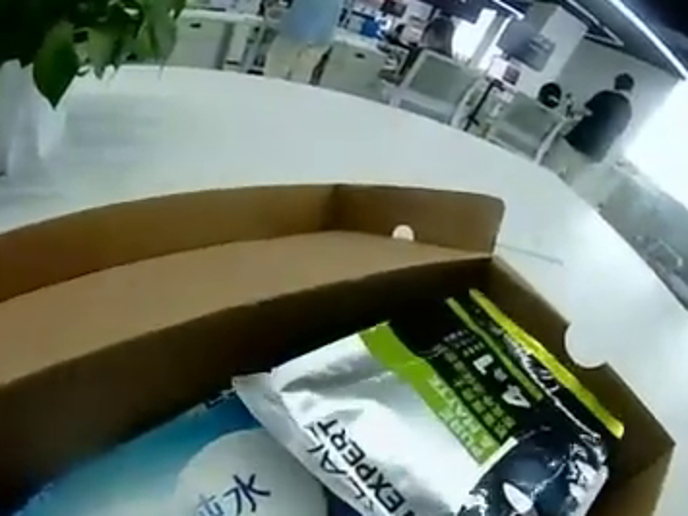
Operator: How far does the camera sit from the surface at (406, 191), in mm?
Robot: ~291 millimeters
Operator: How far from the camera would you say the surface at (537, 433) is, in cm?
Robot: ~14.1 centimeters
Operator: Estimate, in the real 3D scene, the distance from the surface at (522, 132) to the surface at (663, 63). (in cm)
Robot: ~303.9 centimeters
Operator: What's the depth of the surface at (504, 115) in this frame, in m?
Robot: ~2.814 meters
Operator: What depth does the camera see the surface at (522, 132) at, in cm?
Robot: ~286.4 centimeters
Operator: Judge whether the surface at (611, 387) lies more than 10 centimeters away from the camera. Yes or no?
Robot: yes
